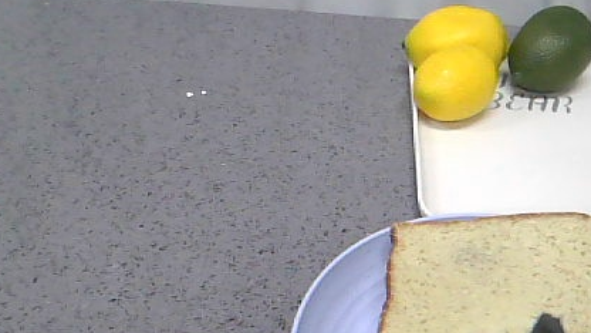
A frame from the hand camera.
Let's figure out how wide the lime is. Round it.
Answer: Approx. 8 cm
hey which is further back, the lime or the bread
Answer: The lime
